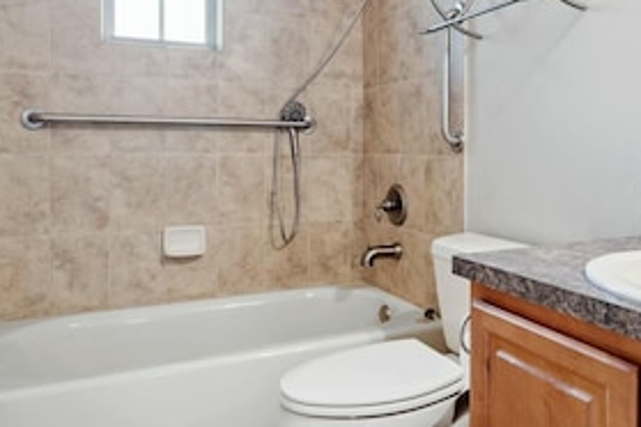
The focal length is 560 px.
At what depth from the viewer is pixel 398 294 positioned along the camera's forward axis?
2.51 metres

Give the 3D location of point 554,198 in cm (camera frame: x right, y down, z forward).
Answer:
(69, -5, 159)

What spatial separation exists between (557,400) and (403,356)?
0.76 meters

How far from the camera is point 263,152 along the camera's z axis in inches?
104

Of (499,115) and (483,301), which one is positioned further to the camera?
(499,115)

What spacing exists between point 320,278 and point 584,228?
1517mm

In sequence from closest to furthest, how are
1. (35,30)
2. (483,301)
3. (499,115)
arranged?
(483,301) < (499,115) < (35,30)

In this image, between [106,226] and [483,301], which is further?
[106,226]

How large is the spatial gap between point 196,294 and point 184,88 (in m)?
0.90

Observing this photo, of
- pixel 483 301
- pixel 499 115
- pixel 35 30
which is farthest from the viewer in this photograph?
pixel 35 30

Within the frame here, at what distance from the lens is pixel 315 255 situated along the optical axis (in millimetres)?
2789

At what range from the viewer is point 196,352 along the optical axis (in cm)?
250

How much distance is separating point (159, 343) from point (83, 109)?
39.1 inches

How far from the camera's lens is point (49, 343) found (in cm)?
232

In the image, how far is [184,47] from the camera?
2.49 meters

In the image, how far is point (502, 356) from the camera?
1040 millimetres

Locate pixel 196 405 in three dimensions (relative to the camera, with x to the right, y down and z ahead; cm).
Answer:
(-37, 58, 193)

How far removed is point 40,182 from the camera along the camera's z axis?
7.80 ft

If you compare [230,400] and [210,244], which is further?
[210,244]

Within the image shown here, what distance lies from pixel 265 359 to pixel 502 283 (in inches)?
45.5

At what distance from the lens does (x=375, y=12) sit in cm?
257

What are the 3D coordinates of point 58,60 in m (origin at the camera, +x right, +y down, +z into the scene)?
(-1.02, -0.63, 2.33)

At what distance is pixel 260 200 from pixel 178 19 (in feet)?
2.96
